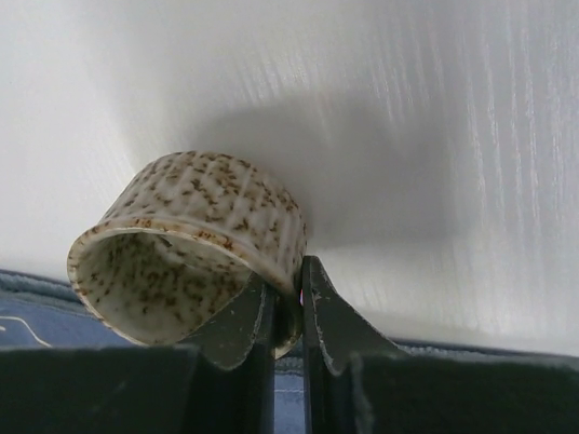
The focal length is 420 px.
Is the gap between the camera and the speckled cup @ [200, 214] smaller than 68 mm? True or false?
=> False
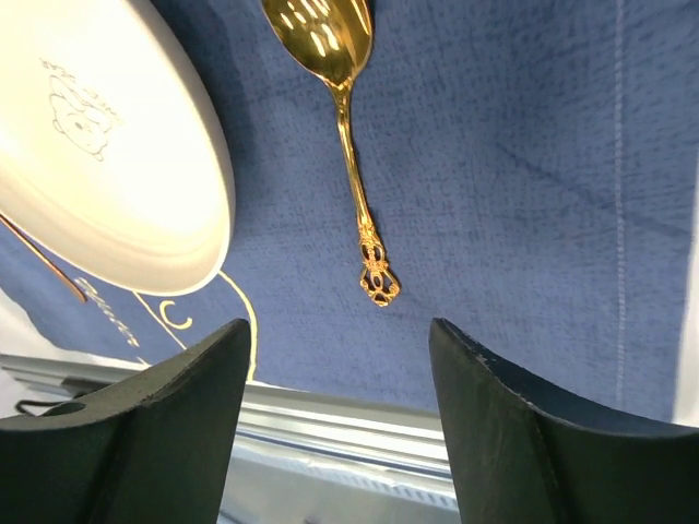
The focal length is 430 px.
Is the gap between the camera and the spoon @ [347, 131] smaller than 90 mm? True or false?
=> False
